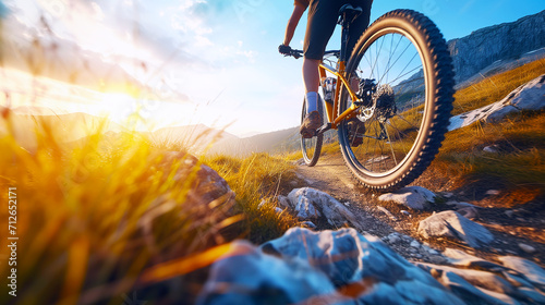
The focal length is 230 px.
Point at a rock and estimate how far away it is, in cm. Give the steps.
Location: (455, 229)
Edges: (420, 222), (493, 236)
Size in pixels = sqrt((493 - 420)**2 + (236 - 222)**2) = 74 px
Actual size ~ 25.4 cm
Distance from the camera = focal length * actual size / size in pixels = 230 * 25.4 / 74 = 78.9 cm
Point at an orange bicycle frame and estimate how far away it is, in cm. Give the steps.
Location: (336, 104)
Edges: (336, 129), (337, 62)
Size in pixels = sqrt((337 - 336)**2 + (129 - 62)**2) = 67 px
Actual size ~ 39.7 cm
Distance from the camera = focal length * actual size / size in pixels = 230 * 39.7 / 67 = 136.3 cm
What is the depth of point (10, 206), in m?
0.488
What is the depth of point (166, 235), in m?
0.477
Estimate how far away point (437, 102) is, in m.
0.803
